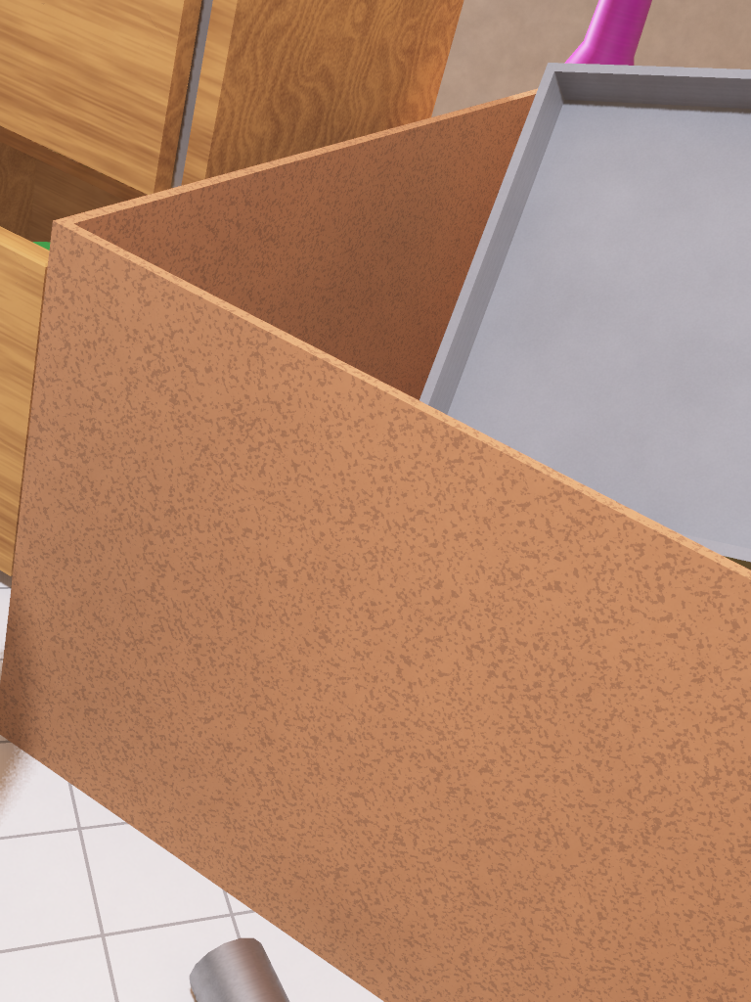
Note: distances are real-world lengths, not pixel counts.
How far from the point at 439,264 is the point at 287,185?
19.7 centimetres

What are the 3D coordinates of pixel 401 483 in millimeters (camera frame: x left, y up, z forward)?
(-7, 5, 339)

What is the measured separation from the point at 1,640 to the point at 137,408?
0.195 meters

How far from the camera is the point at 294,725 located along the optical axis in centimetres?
39.7

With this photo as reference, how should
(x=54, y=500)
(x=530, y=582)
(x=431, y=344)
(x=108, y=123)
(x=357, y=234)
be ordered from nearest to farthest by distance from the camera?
(x=530, y=582), (x=54, y=500), (x=108, y=123), (x=357, y=234), (x=431, y=344)

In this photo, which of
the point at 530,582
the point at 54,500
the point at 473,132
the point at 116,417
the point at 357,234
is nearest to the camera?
the point at 530,582

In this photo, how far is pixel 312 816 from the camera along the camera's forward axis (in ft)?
1.345

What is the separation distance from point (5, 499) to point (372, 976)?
0.827 ft

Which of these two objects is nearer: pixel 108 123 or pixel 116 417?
pixel 116 417

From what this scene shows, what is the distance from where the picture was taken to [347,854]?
40.8 cm

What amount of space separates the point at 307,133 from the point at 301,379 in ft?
0.857

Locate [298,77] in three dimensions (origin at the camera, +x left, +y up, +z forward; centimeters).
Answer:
(3.4, 18.7, 53.3)

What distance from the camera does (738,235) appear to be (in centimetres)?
41.5

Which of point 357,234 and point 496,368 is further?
point 357,234

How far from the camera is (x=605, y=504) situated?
1.017 feet

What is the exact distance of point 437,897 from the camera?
0.395m

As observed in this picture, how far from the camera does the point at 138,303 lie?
1.187 feet

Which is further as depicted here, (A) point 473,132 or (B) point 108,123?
(A) point 473,132

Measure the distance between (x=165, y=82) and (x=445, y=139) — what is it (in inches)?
6.15

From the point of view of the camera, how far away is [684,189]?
430mm

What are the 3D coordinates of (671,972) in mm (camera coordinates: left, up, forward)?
(-88, -140, 358)

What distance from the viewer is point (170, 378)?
1.203 feet

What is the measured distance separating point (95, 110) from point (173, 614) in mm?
226
